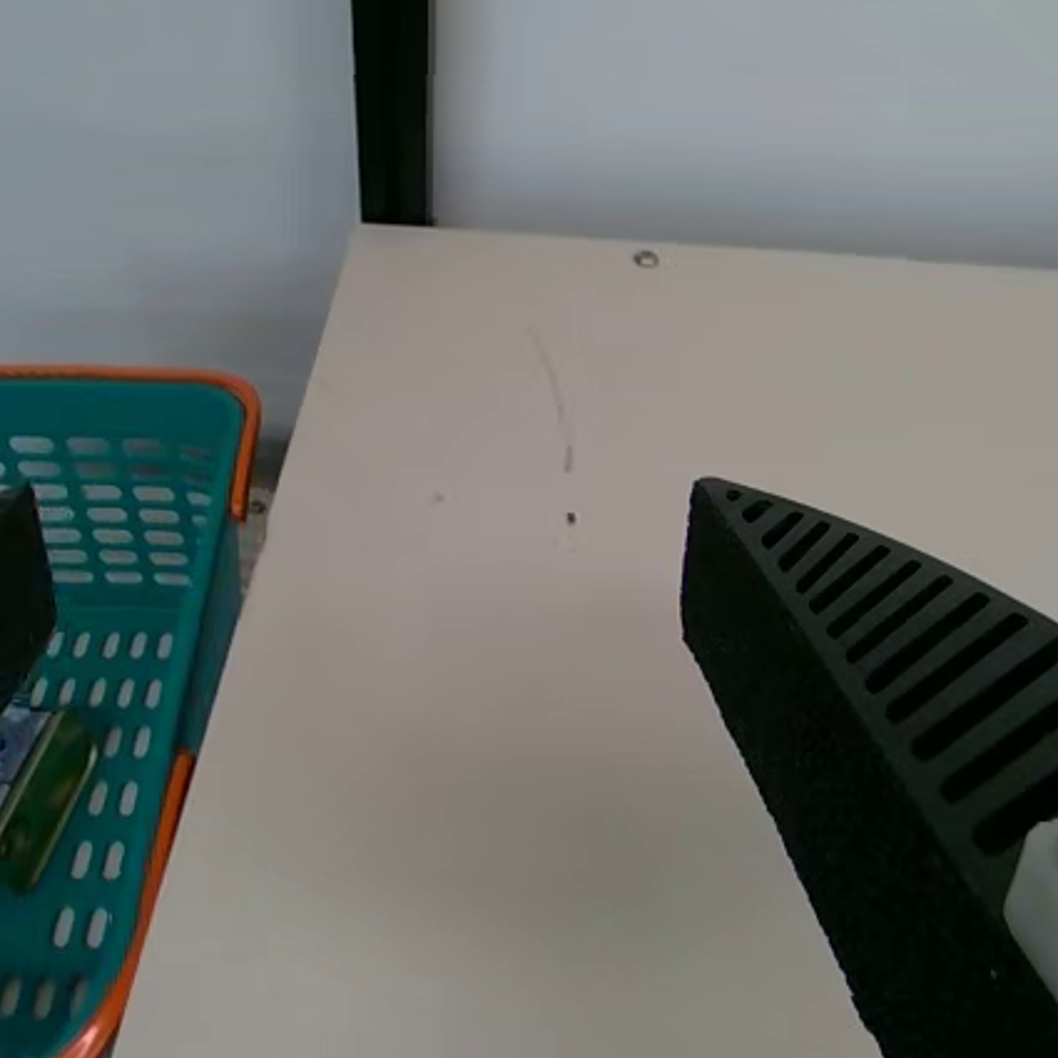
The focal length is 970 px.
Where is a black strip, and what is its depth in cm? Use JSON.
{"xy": [382, 165], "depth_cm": 57.8}
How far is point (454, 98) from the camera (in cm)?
56.9
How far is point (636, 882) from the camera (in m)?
0.337
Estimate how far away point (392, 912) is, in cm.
33.4
